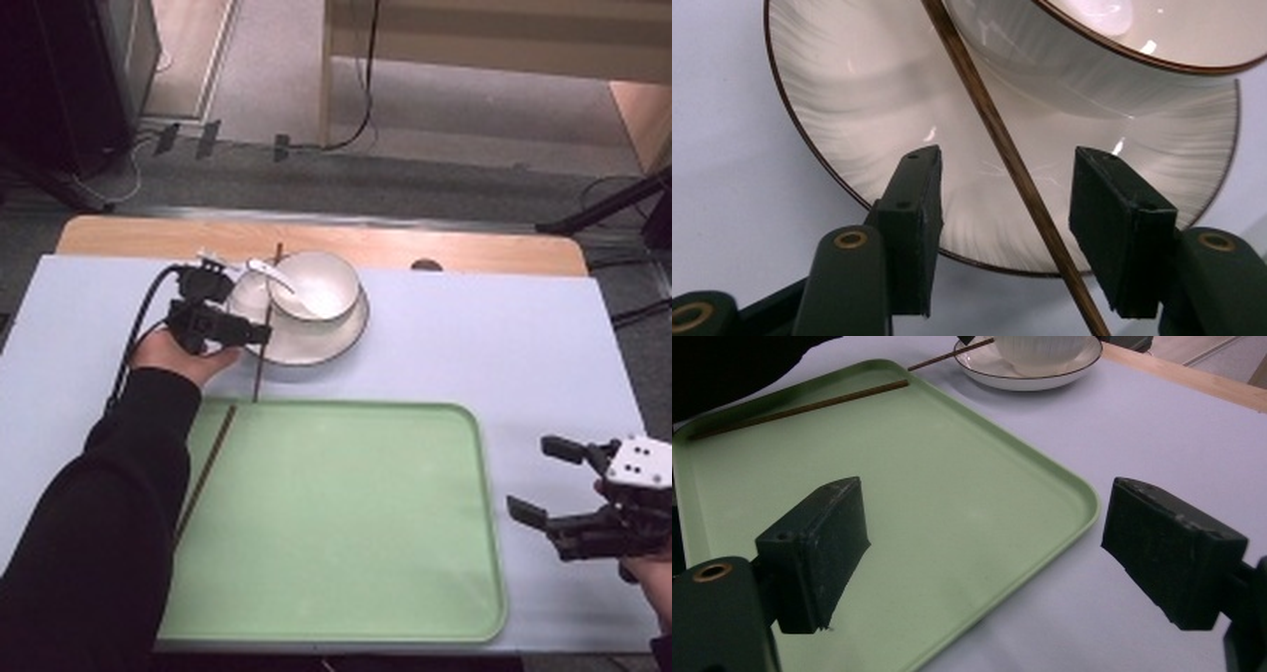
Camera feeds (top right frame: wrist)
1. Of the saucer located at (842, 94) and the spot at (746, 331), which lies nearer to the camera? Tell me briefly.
Closer: the spot at (746, 331)
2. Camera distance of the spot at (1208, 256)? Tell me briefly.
The spot at (1208, 256) sits about 66 mm away.
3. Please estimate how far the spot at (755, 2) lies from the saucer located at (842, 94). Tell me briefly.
57 mm
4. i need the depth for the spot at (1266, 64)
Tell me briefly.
Depth: 218 mm.
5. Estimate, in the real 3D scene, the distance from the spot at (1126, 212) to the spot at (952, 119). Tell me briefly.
Just about 89 mm.
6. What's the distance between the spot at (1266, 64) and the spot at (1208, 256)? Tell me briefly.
Around 212 mm, point to point.
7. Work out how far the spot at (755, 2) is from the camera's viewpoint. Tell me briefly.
Somewhere near 154 mm.
